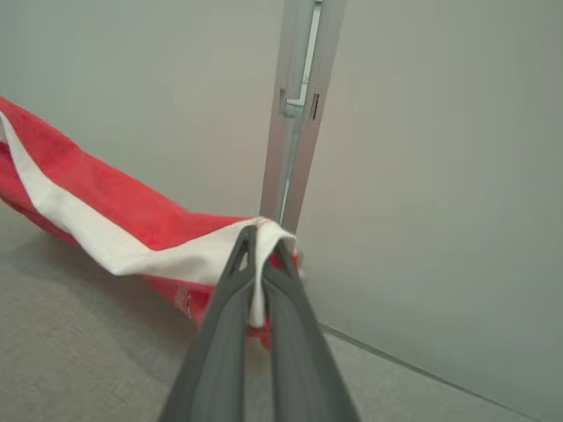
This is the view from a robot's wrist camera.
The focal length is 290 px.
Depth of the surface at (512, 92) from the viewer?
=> Its depth is about 31.2 cm.
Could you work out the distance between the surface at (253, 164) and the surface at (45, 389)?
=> Approximately 35.2 cm.
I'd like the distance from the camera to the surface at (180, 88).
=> 42.8 cm.
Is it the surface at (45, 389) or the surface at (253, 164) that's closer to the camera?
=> The surface at (45, 389), by the look of it.
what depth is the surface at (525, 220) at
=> It's roughly 35.2 cm from the lens.
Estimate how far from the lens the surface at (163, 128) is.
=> 46.6 cm.
